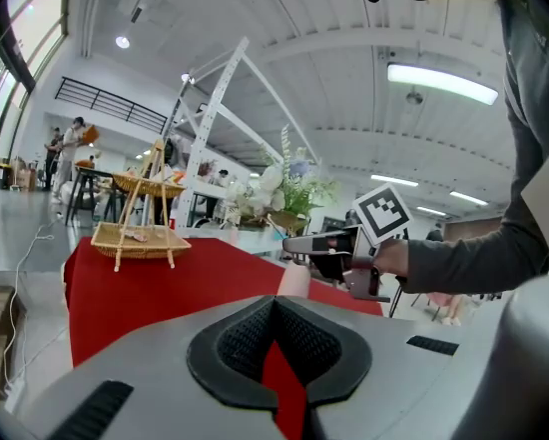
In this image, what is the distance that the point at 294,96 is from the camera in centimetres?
206.4

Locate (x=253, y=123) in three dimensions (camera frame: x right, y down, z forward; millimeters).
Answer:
(-228, -1049, 1475)

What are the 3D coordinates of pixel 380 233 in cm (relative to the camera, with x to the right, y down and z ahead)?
(13.3, 1.7, 16.8)

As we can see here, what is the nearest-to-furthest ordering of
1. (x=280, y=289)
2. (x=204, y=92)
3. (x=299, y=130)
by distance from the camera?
(x=280, y=289) < (x=204, y=92) < (x=299, y=130)

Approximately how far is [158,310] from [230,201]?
0.739 feet

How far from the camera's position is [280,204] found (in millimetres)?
221

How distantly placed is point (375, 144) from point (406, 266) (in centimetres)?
358.3

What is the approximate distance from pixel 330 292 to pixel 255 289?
24.7 centimetres

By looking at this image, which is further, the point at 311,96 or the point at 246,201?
the point at 311,96

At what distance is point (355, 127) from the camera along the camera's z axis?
2.427 meters

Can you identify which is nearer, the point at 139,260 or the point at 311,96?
the point at 139,260

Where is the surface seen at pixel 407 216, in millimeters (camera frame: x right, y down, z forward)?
(171, -5, 160)

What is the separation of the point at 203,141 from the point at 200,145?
0.025m

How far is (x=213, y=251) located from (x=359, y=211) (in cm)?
54.1

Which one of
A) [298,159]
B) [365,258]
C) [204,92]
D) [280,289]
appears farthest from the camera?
[204,92]

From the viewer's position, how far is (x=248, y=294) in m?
0.340

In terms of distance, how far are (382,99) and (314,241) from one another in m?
2.636

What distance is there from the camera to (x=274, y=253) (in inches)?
100.64

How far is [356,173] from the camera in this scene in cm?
425.8

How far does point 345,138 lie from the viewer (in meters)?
2.867

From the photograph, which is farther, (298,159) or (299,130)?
(299,130)

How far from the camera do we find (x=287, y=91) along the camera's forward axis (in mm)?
1949

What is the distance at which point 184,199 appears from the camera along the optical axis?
2.044 feet
